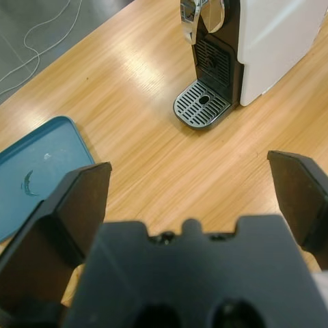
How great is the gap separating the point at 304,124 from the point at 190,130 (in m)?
0.19

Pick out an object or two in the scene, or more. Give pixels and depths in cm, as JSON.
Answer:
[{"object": "white coffee machine", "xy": [278, 35], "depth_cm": 25.4}, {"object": "blue tray", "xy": [15, 180], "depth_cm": 42.0}]

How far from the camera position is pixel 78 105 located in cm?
45.3

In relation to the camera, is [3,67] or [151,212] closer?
[151,212]

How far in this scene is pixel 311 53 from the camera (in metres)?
0.36

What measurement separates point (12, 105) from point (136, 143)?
0.33 metres

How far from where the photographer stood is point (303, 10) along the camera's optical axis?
25.0cm

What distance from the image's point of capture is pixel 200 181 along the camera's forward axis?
1.061 ft

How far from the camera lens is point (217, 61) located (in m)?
0.28

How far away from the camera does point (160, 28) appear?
1.564ft

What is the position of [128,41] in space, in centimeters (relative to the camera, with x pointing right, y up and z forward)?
(-7.8, 27.5, 48.8)

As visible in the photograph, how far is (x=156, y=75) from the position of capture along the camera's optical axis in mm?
430

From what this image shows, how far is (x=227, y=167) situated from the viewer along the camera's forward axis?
0.32 metres

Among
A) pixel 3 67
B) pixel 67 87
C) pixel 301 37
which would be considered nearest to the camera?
pixel 301 37

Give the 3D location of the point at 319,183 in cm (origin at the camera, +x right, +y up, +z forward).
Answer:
(5.7, -0.7, 6.8)

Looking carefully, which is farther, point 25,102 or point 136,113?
point 25,102

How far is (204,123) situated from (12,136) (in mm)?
406

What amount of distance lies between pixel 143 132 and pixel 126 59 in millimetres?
191
